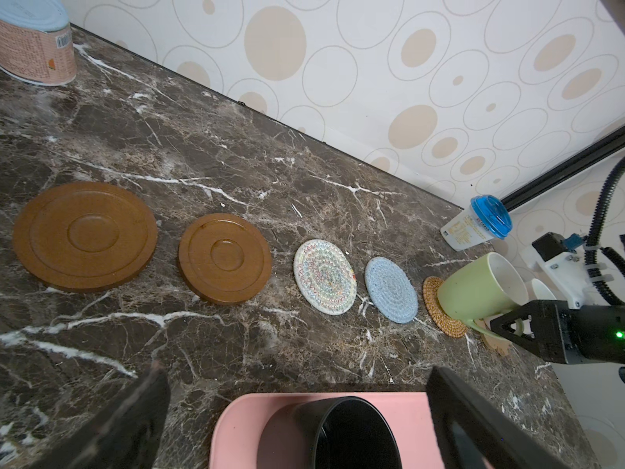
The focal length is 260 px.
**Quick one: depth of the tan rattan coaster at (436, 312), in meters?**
0.471

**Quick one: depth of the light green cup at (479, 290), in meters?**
0.411

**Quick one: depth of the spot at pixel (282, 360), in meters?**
0.290

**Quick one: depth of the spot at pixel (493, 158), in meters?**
0.692

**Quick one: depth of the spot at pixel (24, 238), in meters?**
0.209

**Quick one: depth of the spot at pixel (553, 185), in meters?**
0.735

